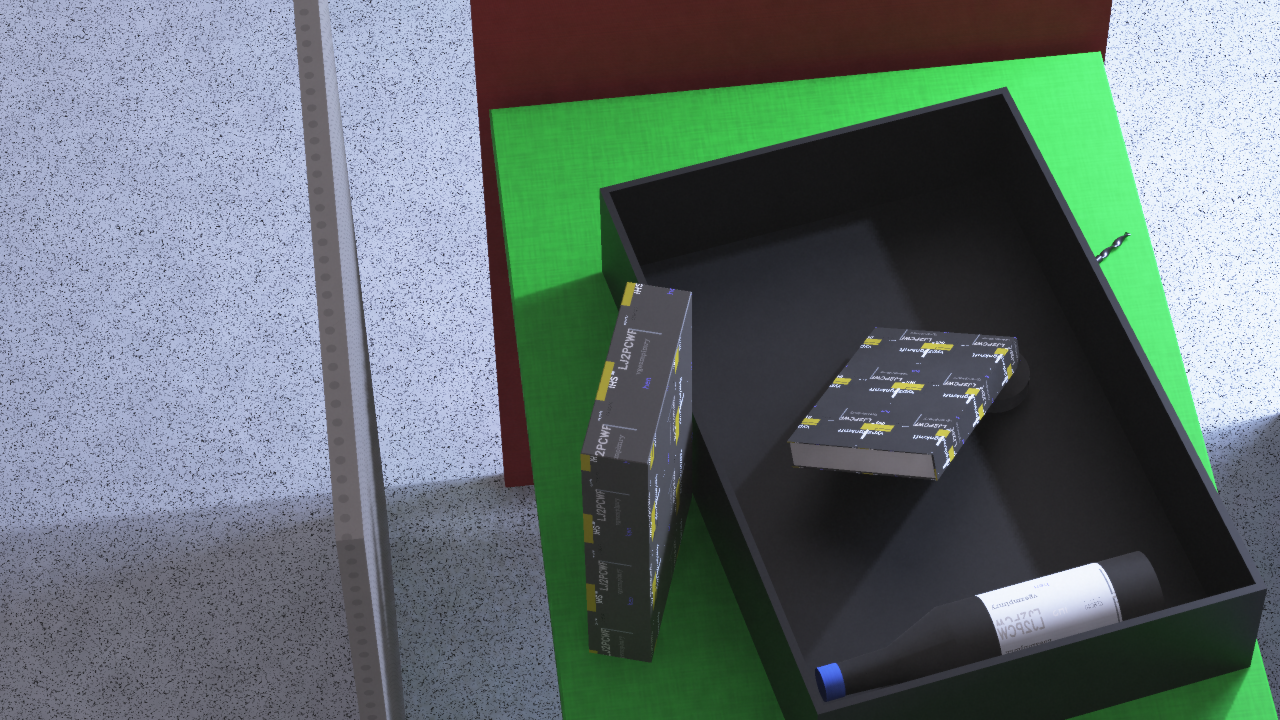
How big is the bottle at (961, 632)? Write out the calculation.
Physical size ≈ 30.6 cm
Edge pixels: (815, 674), (1156, 578)
Apparent size = √((1156 - 815)² + (674 - 578)²) = 354 px
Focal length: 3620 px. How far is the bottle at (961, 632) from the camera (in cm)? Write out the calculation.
Distance = focal length × physical size / apparent size = 3620 × 30.6 / 354 = 312.9 cm
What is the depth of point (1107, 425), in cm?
329.3
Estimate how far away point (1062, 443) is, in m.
3.281
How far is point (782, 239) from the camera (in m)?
3.434
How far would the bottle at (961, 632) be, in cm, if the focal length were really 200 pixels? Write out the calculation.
Distance = focal length × physical size / apparent size = 200 × 30.6 / 354 = 17.3 cm
